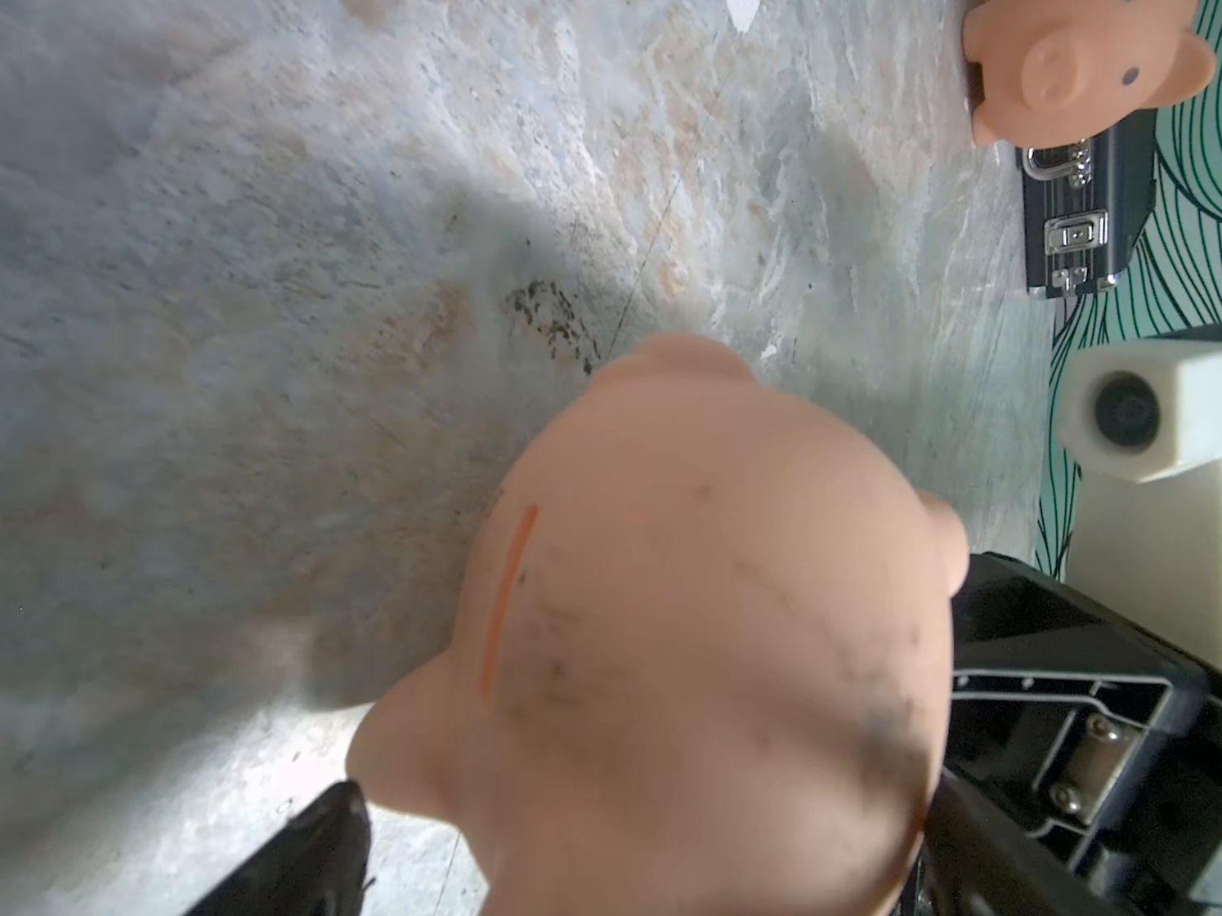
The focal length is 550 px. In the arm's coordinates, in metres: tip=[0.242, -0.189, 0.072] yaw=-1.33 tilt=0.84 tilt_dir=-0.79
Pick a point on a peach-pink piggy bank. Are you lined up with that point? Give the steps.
Peach-pink piggy bank: pixel (1085, 54)
Where the gripper would land if it went straight down: (467, 683)
Offset right in the image: about 0.326 m
Offset up in the image: about 0.254 m
Image right, in the arm's axes = (cos(yaw), sin(yaw)) = (cos(-1.33), sin(-1.33)) = (0.238, -0.971)
Image up, in the arm's axes = (-sin(yaw), cos(yaw)) = (0.971, 0.238)
Move = offset right * image right + offset up * image up = 0.326 * (0.238, -0.971) + 0.254 * (0.971, 0.238) = (0.324, -0.256) m
New position = tip + move = (0.242, -0.189) + (0.324, -0.256) = (0.566, -0.445) m
Length of the move = sqrt(0.324^2 + (-0.256)^2) = 0.413 m
Lined up (within 0.02 m)? 0.413 >= 0.02, so no
